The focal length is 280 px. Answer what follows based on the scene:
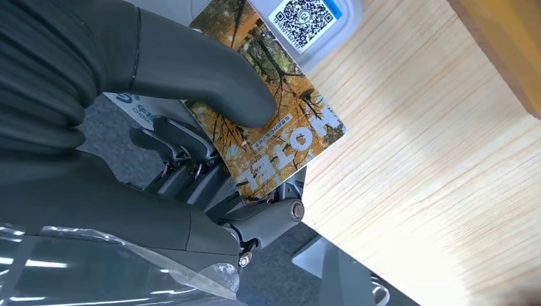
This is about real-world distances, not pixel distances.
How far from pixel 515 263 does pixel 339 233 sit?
0.519 ft

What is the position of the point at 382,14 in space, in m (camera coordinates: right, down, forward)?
(0.061, -0.076, 0.147)

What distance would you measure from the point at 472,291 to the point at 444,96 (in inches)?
8.03

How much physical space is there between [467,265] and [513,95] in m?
0.154

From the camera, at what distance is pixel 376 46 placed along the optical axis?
0.155 metres

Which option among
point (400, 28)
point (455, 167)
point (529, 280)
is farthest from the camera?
point (529, 280)

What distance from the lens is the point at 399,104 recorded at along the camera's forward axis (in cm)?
17.1

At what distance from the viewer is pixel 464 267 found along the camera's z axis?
241 millimetres

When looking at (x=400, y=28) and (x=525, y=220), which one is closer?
(x=400, y=28)

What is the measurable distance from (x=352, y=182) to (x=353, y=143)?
0.033 metres

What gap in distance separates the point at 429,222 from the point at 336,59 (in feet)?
0.498

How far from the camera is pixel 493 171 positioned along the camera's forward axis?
19.2cm

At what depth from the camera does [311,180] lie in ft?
0.668

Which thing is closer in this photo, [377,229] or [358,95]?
[358,95]

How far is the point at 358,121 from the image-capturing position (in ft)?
0.583

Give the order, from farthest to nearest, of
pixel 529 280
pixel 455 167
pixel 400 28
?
pixel 529 280
pixel 455 167
pixel 400 28

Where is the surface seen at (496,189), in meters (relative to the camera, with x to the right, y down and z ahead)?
(0.166, 0.025, 0.199)

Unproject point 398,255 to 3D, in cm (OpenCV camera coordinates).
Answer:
(11.2, 8.6, 23.7)

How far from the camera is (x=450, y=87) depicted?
0.165m

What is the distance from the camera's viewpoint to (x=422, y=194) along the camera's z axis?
0.204 meters

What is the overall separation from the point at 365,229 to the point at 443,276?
98 mm

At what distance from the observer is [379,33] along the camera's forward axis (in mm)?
152
